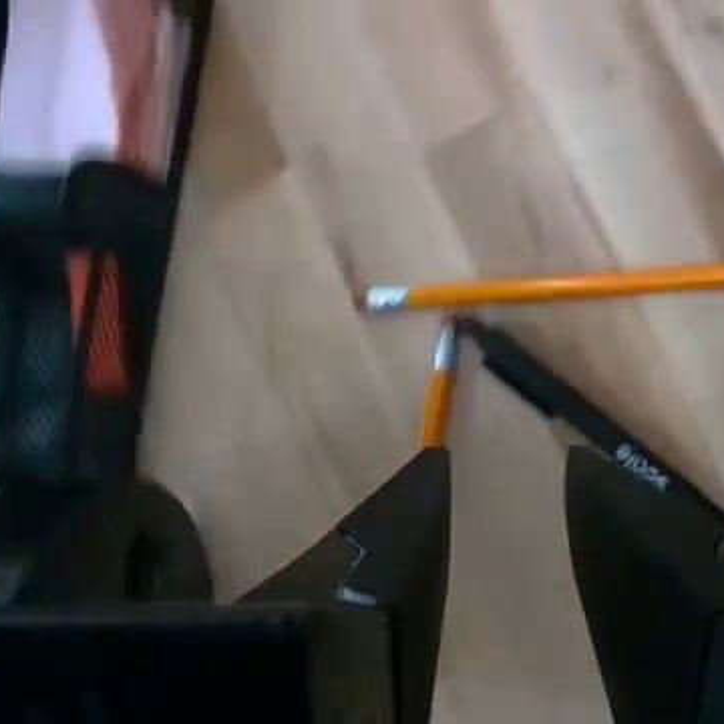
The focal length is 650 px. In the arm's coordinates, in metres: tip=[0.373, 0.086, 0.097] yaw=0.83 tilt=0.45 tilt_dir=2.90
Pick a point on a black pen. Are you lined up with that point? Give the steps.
Black pen: pixel (548, 393)
Spot straight below the gripper: (567, 438)
Error right in the picture ~ -0.006 m
Error up in the picture ~ 0.015 m
Picture right, in the arm's axes = (cos(yaw), sin(yaw)) = (cos(0.83), sin(0.83)) = (0.675, 0.738)
Picture up, in the arm's axes = (-sin(yaw), cos(yaw)) = (-0.738, 0.675)
Move = error right * picture right + error up * picture up = -0.006 * (0.675, 0.738) + 0.015 * (-0.738, 0.675) = (-0.015, 0.006) m
Target = tip + move = (0.373, 0.086) + (-0.015, 0.006) = (0.358, 0.092) m
Length of the move = sqrt((-0.015)**2 + 0.006**2) = 0.016 m
Lined up (within 0.02 m)? 0.016 < 0.02, so yes
